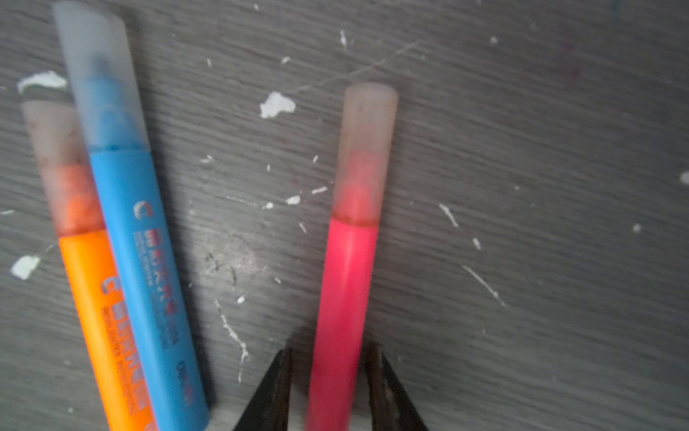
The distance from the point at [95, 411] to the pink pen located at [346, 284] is 11.5 centimetres.
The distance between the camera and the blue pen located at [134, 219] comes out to 7.6 centimetres.
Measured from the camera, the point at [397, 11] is 7.8 centimetres away.
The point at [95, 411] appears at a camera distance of 10.0 centimetres.
